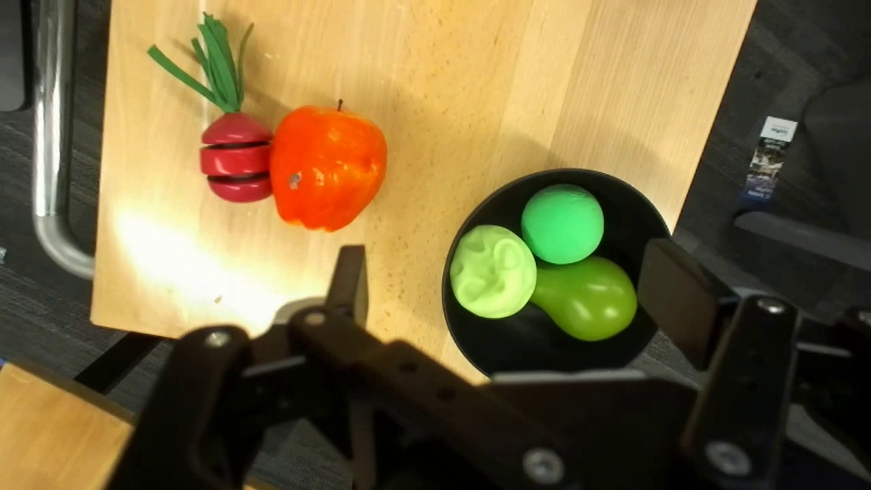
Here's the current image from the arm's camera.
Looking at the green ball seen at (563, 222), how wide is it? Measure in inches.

approx. 2.2 inches

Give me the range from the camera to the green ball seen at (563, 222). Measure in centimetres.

approx. 33.5 centimetres

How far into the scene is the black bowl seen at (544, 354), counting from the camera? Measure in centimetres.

approx. 41.3 centimetres

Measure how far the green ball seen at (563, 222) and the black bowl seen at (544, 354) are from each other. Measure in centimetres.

approx. 13.1 centimetres

